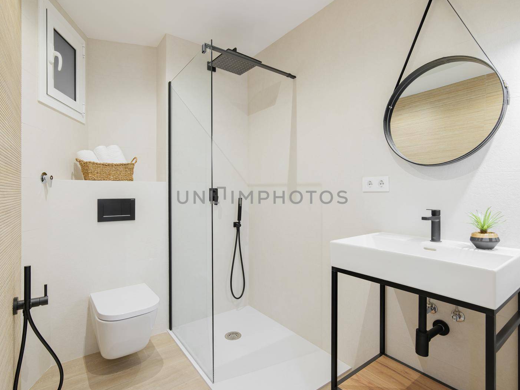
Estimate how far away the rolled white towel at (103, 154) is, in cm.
213.9
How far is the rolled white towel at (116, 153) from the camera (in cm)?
219.7
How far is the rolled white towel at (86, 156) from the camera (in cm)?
206.6
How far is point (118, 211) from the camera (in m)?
2.117
